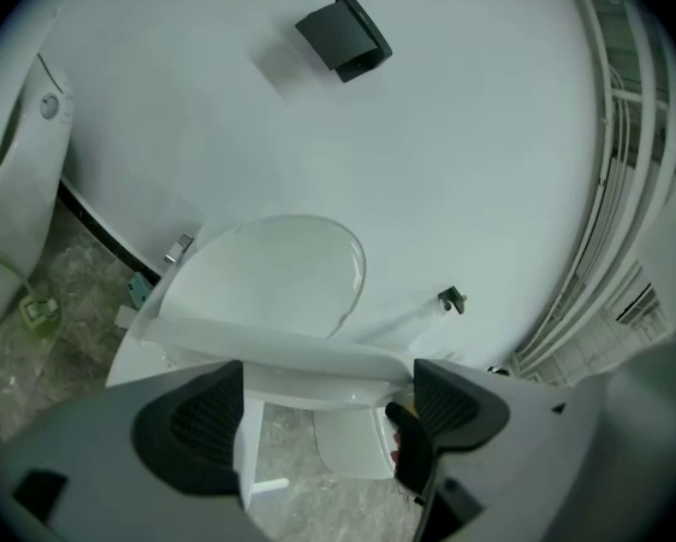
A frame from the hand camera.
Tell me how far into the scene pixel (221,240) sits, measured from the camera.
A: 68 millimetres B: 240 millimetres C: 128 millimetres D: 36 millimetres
B
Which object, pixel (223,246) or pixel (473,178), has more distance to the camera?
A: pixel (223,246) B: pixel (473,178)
B
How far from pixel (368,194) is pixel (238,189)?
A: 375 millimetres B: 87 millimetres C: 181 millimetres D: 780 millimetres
A
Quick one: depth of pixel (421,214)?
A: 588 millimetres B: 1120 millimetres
A
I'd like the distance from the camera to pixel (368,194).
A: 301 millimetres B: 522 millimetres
B
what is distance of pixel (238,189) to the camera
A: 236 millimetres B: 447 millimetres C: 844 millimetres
B
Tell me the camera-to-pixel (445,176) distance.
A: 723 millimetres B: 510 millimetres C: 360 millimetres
B
